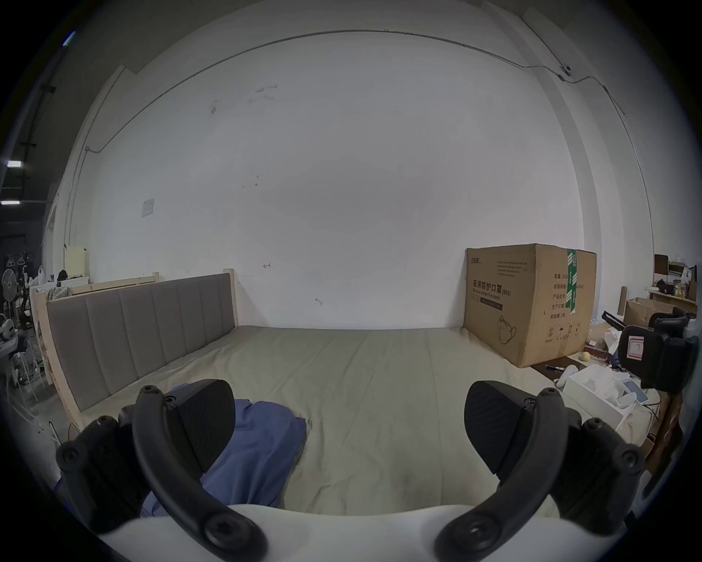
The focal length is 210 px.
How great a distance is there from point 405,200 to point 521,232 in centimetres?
87.9

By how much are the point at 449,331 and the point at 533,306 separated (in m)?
0.574

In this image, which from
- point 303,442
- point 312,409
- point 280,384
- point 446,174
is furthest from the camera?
point 446,174

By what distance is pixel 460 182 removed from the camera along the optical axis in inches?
44.10

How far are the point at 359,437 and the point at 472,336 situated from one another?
0.887 metres

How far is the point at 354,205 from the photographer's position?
1.179 metres

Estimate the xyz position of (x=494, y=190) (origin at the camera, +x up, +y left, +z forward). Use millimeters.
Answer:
(619, -967, 1104)

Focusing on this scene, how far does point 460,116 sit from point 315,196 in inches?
48.16

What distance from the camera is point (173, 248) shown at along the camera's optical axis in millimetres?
1266

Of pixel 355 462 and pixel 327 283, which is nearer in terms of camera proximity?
pixel 355 462

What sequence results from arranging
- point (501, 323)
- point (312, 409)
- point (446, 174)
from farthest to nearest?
point (446, 174) → point (501, 323) → point (312, 409)

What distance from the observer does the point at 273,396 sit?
0.551 metres

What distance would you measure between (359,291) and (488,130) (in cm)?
153.4

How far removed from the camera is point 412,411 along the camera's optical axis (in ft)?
1.592

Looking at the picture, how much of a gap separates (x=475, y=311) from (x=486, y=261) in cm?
30.2

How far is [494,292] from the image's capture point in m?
0.867

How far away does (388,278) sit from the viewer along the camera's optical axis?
121.3 centimetres

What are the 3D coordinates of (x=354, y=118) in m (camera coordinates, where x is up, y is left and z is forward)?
(1.088, -0.021, 1.110)

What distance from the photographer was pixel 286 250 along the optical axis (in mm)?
1227

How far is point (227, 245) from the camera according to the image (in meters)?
1.242

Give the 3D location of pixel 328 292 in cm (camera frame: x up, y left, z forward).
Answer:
(-6.6, 13.4, 123.8)

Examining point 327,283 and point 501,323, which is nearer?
point 501,323

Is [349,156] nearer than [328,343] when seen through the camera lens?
No
